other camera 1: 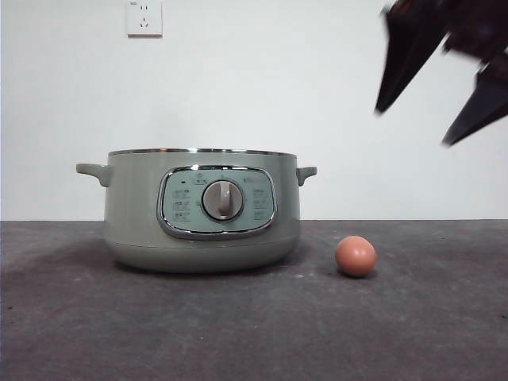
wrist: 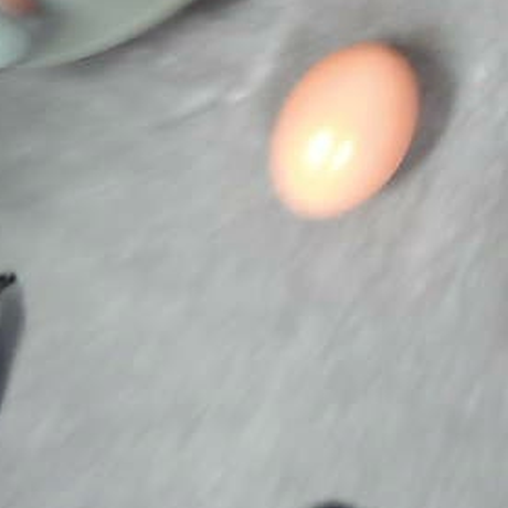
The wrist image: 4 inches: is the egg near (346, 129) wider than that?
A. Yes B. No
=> B
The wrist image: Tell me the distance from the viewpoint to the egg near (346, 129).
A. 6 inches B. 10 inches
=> B
